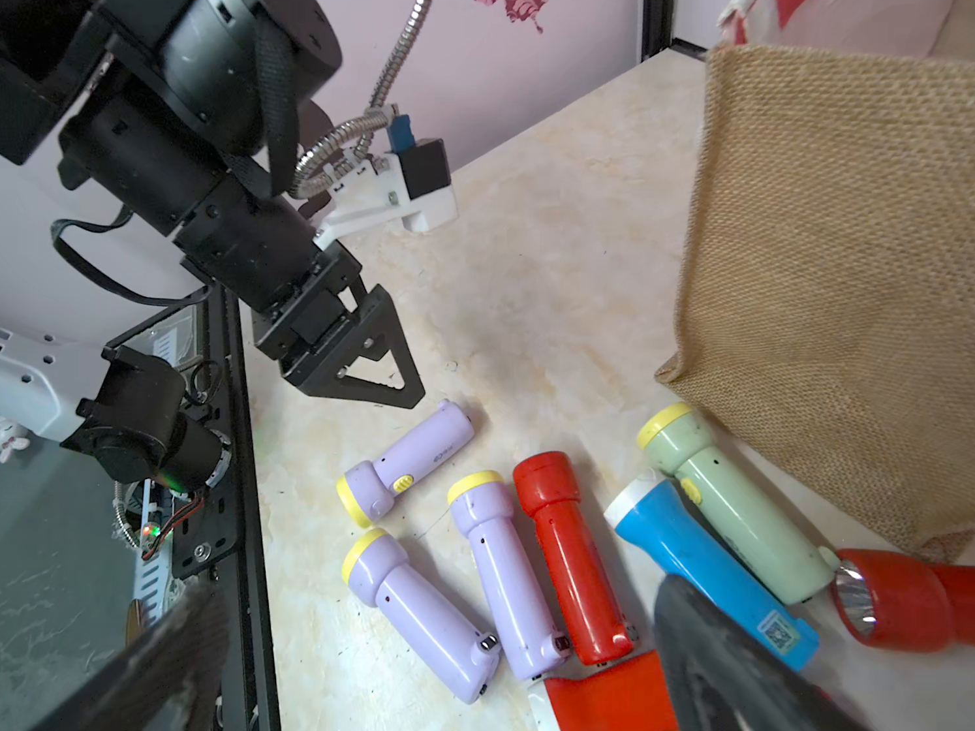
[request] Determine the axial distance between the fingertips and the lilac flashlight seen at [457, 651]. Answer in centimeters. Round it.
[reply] about 11 cm
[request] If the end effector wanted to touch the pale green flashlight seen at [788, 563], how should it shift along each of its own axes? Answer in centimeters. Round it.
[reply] right: 20 cm, down: 12 cm and forward: 11 cm
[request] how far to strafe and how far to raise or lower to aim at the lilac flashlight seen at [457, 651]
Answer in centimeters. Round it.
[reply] right: 1 cm and down: 19 cm
